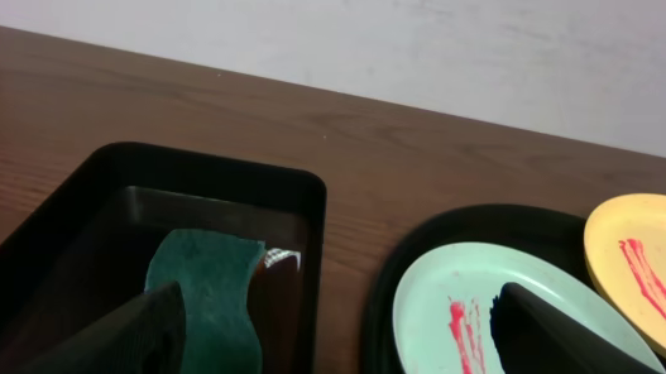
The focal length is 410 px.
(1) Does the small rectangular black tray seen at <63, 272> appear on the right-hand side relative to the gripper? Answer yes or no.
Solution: No
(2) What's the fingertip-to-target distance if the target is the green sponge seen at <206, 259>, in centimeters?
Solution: 19.3 cm
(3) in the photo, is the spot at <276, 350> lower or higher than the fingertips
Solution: Lower
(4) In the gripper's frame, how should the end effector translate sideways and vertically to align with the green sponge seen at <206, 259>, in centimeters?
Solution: 8.6 cm to the left; 10.3 cm down
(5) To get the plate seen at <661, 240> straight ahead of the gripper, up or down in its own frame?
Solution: Down
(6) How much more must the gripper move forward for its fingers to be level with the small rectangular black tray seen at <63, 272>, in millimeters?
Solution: 141 mm
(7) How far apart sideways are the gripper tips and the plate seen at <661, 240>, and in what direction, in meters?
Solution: 0.300 m to the right
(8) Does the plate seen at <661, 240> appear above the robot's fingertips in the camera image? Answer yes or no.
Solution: Yes
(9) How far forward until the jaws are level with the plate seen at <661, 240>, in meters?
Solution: 0.238 m
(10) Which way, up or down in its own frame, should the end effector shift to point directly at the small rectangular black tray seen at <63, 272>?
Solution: Down
